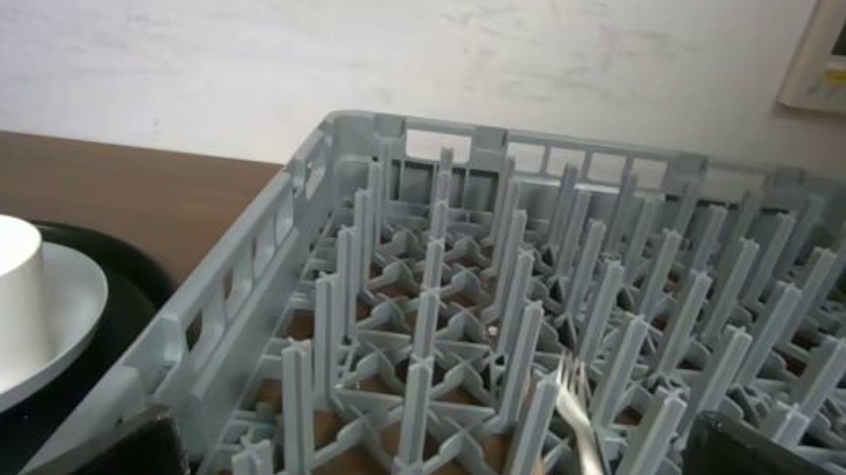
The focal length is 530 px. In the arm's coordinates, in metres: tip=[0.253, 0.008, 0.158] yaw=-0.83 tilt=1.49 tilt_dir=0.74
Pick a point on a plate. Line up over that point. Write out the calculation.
Plate: pixel (74, 275)
Where the gripper would land: below the image
Error right in the image ≈ -0.241 m
Error up in the image ≈ 0.241 m
Image right, in the arm's axes = (cos(yaw), sin(yaw)) = (cos(-0.83), sin(-0.83)) = (0.675, -0.738)
Image up, in the arm's axes = (-sin(yaw), cos(yaw)) = (0.738, 0.675)
Move = error right * image right + error up * image up = -0.241 * (0.675, -0.738) + 0.241 * (0.738, 0.675) = (0.015, 0.341) m
New position = tip + move = (0.253, 0.008) + (0.015, 0.341) = (0.268, 0.349) m
Distance to move = sqrt(0.015^2 + 0.341^2) = 0.341 m
Lined up before the move (within 0.02 m)? 0.341 >= 0.02, so no
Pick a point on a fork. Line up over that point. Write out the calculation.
Fork: pixel (573, 397)
Where the gripper would land: below the image
Error right in the image ≈ 0.096 m
Error up in the image ≈ 0.161 m
Image right, in the arm's axes = (cos(yaw), sin(yaw)) = (cos(-0.83), sin(-0.83)) = (0.675, -0.738)
Image up, in the arm's axes = (-sin(yaw), cos(yaw)) = (0.738, 0.675)
Move = error right * image right + error up * image up = 0.096 * (0.675, -0.738) + 0.161 * (0.738, 0.675) = (0.184, 0.038) m
New position = tip + move = (0.253, 0.008) + (0.184, 0.038) = (0.437, 0.046) m
Distance to move = sqrt(0.184^2 + 0.038^2) = 0.188 m
Lined up before the move (within 0.02 m)? 0.188 >= 0.02, so no
